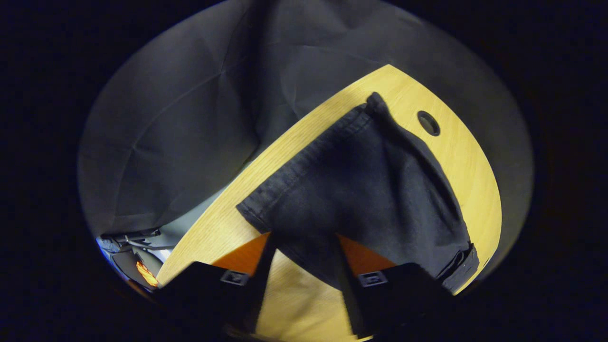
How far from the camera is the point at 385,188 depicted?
144mm

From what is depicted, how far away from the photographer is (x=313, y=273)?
0.12 metres

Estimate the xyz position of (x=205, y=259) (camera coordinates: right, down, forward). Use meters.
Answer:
(-0.115, 0.114, 0.125)

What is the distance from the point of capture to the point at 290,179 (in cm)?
13.7

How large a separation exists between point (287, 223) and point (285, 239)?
0.058ft

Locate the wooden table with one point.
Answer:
[468, 156]

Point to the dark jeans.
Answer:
(361, 190)

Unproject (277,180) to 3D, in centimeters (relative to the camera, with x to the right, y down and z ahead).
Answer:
(-2.3, 0.6, 13.6)

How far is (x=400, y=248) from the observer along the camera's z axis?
0.12 meters

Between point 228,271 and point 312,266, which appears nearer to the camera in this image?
point 228,271

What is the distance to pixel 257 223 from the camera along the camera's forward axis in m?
0.13

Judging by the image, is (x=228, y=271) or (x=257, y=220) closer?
(x=228, y=271)

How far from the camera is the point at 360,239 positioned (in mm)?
121

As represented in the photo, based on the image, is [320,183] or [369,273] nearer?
[369,273]

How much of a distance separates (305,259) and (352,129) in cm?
15.2

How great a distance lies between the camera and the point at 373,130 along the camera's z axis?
14.5 cm

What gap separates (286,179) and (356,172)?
72mm

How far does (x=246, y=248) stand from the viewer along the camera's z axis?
3.43 inches
